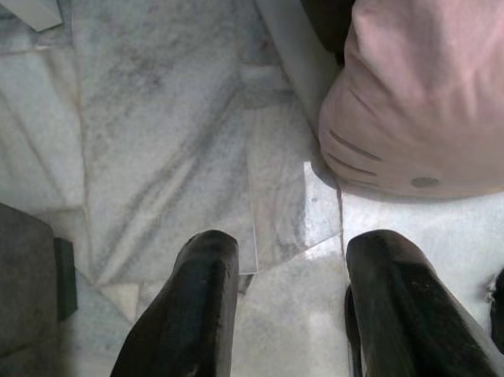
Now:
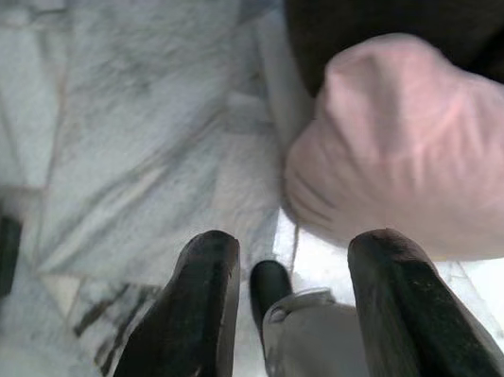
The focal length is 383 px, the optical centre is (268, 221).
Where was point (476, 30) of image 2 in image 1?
out of view
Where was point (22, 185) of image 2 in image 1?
[63, 206]
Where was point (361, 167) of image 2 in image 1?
[405, 110]
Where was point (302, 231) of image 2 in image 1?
[344, 193]
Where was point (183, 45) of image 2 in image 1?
[185, 31]
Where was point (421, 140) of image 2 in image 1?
[468, 64]
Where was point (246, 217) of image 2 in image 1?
[285, 191]
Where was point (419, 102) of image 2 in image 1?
[461, 22]
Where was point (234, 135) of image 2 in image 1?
[255, 111]
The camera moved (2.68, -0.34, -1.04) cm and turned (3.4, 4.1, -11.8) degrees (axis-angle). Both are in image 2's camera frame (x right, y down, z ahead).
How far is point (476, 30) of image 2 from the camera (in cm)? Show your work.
Match in image 1: out of view, so can't triangulate
Depth by eye ≈ 32.9 cm
